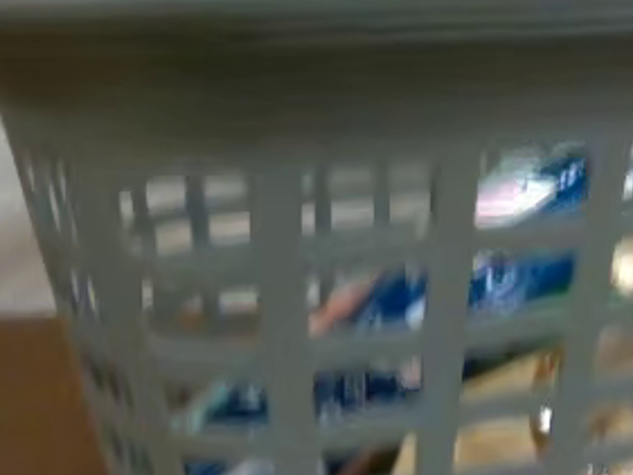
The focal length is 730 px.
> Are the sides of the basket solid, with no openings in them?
No, they have openings
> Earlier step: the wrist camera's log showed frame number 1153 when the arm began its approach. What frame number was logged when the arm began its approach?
Frame 1153
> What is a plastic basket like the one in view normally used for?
It is used for holding and carrying household items or laundry.
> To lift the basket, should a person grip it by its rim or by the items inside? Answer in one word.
Rim
> Where along the depth axis is the container seen at (553, 34), counting from the camera, in centimeters? Leave out the unit.
12.4
